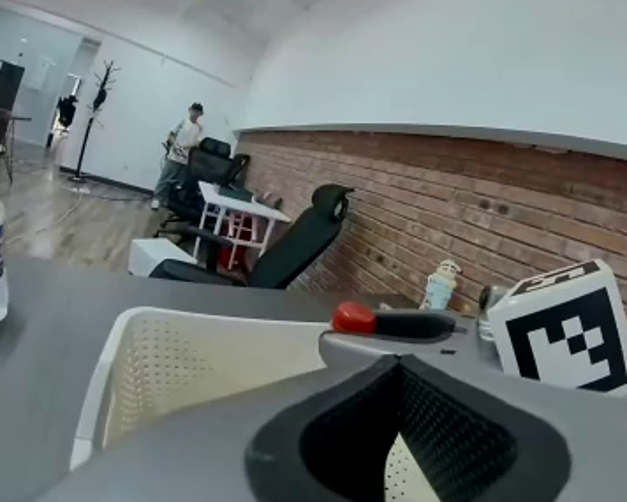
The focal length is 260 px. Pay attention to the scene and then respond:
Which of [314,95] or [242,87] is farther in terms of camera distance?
[242,87]

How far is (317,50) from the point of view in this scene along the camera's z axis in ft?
6.56

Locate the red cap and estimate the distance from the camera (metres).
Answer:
(354, 317), 0.202 metres

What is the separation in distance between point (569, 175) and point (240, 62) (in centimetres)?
511.5

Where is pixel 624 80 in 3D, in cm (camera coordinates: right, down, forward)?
(75.6, -43.7, 29.1)

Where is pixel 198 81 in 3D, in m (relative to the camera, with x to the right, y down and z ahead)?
(-2.049, -2.687, 3.971)

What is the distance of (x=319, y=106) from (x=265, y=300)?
4.896 feet

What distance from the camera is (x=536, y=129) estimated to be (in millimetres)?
517

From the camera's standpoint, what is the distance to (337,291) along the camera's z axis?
1420 millimetres

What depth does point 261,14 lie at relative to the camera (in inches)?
130.89

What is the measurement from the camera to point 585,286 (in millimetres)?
78

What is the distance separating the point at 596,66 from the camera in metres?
0.35

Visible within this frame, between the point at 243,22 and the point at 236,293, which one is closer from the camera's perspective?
the point at 236,293

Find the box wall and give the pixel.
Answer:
(125,370)

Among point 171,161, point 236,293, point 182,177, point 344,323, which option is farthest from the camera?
point 171,161

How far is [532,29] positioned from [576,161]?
499mm

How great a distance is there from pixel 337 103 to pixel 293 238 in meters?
0.88

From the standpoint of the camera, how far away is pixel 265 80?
131.16 inches

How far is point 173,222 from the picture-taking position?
3321 millimetres
